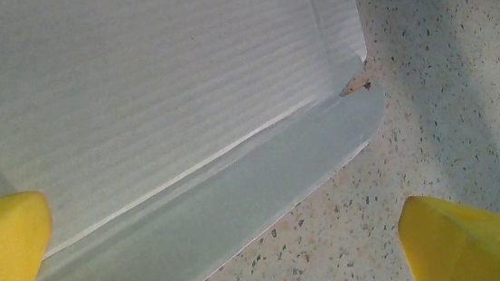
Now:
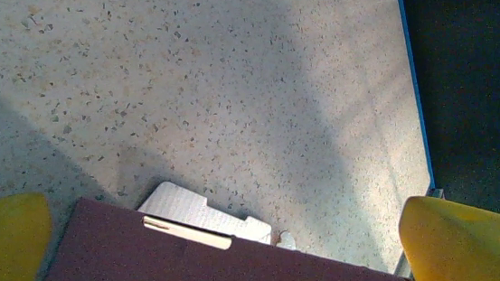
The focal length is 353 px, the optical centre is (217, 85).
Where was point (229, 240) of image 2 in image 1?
moved
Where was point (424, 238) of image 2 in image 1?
on the gripper
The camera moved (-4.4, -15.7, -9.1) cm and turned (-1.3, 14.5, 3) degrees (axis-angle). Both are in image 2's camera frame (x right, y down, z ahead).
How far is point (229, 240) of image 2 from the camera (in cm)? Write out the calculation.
Same point in image 1: it moved, so can't triangulate
Estimated depth: about 10.4 cm
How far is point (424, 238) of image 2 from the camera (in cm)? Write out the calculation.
Same point in image 1: it moves with the camera, so can't triangulate
Estimated depth: about 8.2 cm
